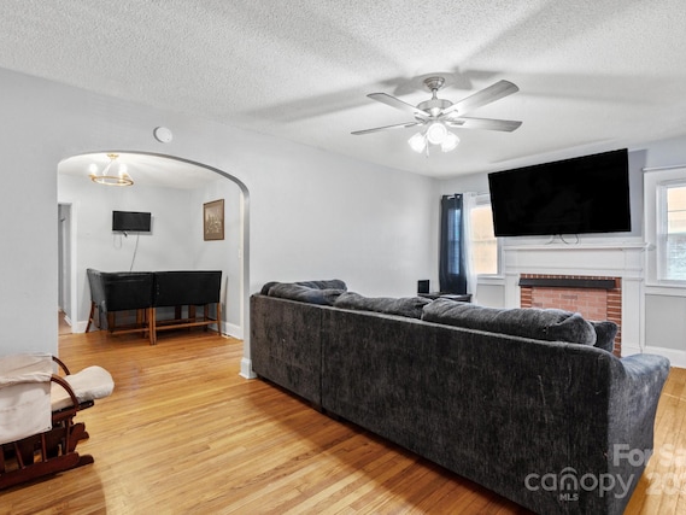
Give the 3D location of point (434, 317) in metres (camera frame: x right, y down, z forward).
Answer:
(0.50, 0.33, 1.95)

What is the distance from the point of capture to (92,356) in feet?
13.7

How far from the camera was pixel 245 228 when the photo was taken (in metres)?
3.54

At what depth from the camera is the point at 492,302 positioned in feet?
16.9

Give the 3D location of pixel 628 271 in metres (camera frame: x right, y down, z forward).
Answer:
(3.17, 0.16, 3.92)

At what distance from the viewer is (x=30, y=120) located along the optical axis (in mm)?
2463

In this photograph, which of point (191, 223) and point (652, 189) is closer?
point (652, 189)

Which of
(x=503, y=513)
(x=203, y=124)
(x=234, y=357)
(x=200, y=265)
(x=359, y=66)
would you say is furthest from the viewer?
(x=200, y=265)

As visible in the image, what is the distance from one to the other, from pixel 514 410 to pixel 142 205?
6.19 m

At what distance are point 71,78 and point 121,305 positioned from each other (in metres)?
2.92

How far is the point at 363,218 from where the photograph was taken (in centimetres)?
462

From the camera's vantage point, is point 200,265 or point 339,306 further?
point 200,265

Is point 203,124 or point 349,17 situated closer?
point 349,17

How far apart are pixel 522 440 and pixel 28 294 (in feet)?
9.97

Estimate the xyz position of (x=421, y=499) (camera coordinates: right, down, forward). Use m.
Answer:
(0.37, 1.15, 1.70)

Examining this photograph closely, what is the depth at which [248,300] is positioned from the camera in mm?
3487

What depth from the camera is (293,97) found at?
2747mm

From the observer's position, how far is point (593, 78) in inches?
94.2

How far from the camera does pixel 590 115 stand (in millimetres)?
3048

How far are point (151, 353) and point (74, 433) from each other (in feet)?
7.73

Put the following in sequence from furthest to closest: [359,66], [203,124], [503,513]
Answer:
[203,124]
[359,66]
[503,513]

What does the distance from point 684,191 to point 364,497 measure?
4294 millimetres

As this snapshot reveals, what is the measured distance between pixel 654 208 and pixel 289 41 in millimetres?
4056
